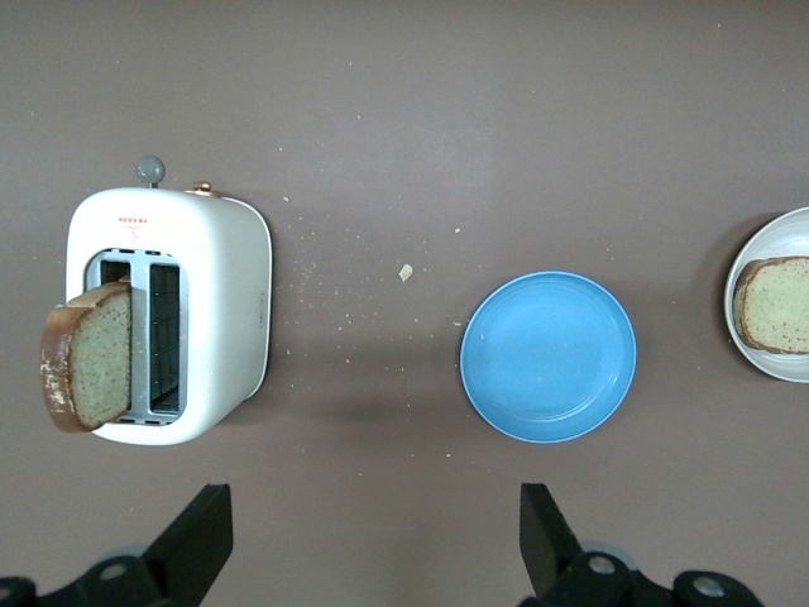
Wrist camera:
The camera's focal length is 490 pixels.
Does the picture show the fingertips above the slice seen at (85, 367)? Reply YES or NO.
NO.
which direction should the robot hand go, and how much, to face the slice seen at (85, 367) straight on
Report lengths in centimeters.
About 22.8 centimeters to the left and 0.2 centimeters up.
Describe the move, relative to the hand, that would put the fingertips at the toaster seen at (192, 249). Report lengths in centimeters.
16.7 centimeters to the left, 9.0 centimeters up and 24.5 centimeters forward to reach the toaster seen at (192, 249).
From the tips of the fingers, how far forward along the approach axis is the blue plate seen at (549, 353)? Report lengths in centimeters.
Estimated 40.4 centimeters.
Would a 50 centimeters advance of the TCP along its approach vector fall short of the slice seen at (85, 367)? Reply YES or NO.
NO
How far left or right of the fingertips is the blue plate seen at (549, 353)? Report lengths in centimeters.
From here, 17.3 centimeters to the right.
